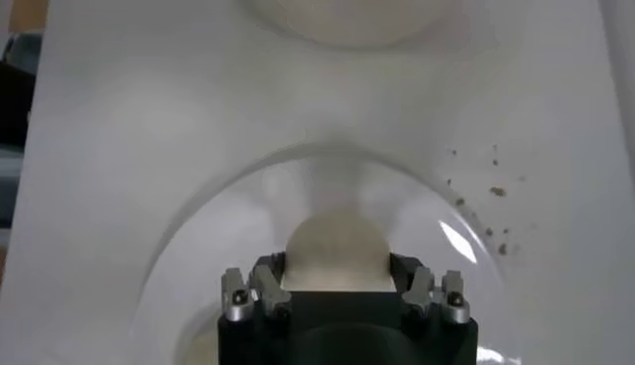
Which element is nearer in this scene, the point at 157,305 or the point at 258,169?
the point at 157,305

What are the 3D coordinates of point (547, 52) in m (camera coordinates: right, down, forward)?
(0.252, -0.150, 0.363)

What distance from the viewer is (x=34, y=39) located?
0.878m

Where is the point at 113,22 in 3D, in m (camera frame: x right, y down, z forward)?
(-0.207, -0.164, 0.325)

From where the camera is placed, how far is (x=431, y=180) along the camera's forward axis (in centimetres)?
32.4

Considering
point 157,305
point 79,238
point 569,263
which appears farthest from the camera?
point 569,263

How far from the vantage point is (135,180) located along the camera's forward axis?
0.298 meters

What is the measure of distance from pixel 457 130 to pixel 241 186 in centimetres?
22.3

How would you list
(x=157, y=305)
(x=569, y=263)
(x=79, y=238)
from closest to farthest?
(x=157, y=305)
(x=79, y=238)
(x=569, y=263)

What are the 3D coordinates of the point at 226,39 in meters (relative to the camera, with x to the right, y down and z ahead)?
(-0.096, -0.149, 0.332)

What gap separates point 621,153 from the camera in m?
0.349

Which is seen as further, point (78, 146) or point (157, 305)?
point (78, 146)

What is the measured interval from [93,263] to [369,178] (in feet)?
0.826

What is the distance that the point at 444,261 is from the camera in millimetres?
298

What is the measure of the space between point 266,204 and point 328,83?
0.458 feet

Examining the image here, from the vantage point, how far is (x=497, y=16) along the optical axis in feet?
1.201

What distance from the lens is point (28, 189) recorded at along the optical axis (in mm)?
288

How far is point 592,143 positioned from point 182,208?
0.424m

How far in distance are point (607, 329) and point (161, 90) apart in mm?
487

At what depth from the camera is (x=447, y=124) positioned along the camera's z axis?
13.24 inches

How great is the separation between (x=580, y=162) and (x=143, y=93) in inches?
17.69

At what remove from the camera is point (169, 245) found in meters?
0.266

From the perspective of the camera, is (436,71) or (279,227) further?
(436,71)
